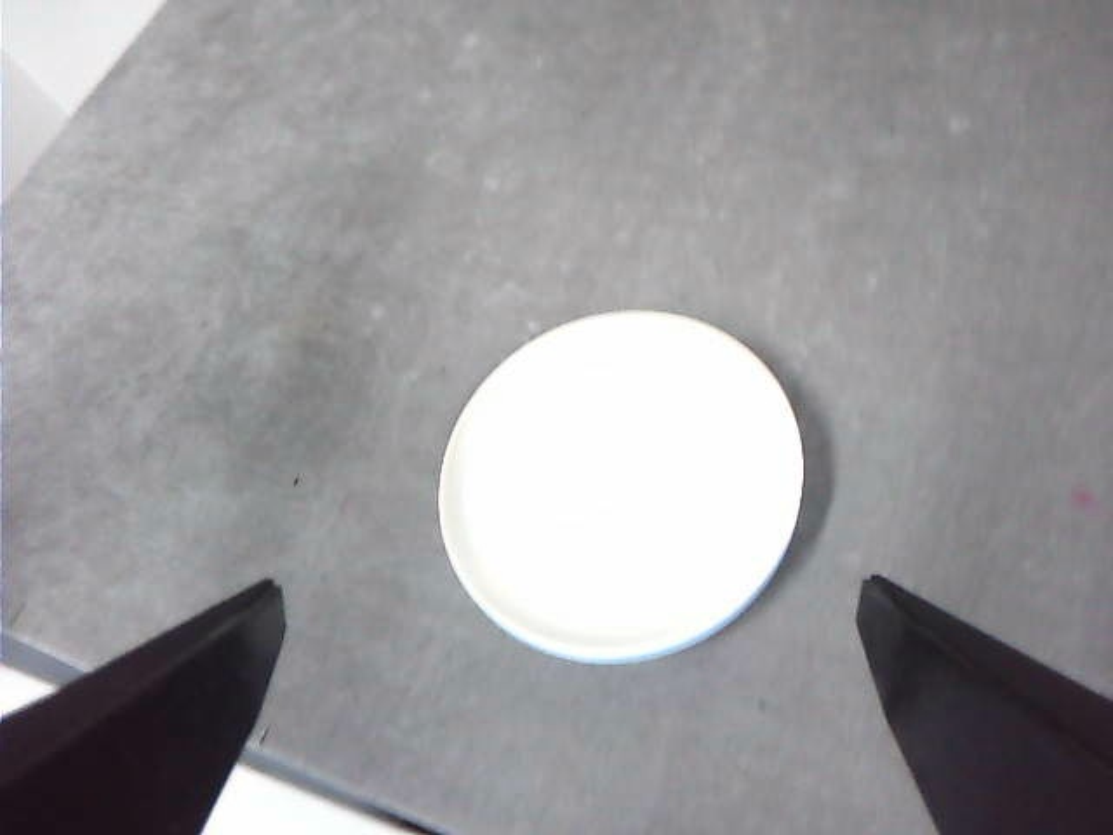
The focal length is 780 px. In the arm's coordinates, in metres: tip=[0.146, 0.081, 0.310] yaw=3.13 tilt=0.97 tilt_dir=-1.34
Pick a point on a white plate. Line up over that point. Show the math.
White plate: at (623, 465)
Spot straight below the gripper: (773, 803)
Gap right in the picture: about -0.062 m
Gap up in the picture: about 0.177 m
Picture right, in the arm's axes = (cos(yaw), sin(yaw)) = (cos(3.13), sin(3.13)) = (-1.000, 0.012)
Picture up, in the arm's axes = (-sin(yaw), cos(yaw)) = (-0.012, -1.000)
Move = gap right * picture right + gap up * picture up = -0.062 * (-1.000, 0.012) + 0.177 * (-0.012, -1.000) = (0.060, -0.178) m
Goal = tip + move = (0.146, 0.081) + (0.060, -0.178) = (0.206, -0.097) m
Distance to move = sqrt(0.060^2 + (-0.178)^2) = 0.188 m
Lined up before the move (within 0.02 m)? 0.188 >= 0.02, so no
